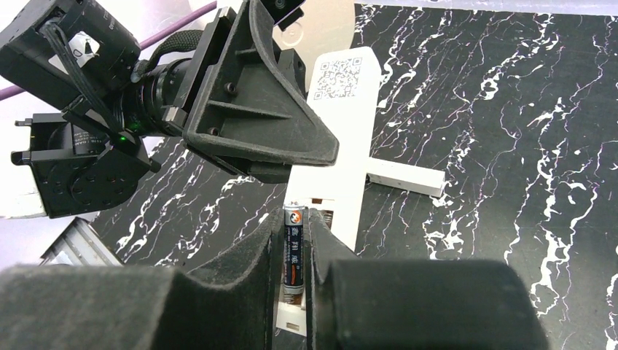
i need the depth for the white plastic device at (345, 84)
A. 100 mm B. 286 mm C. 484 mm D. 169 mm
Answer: D
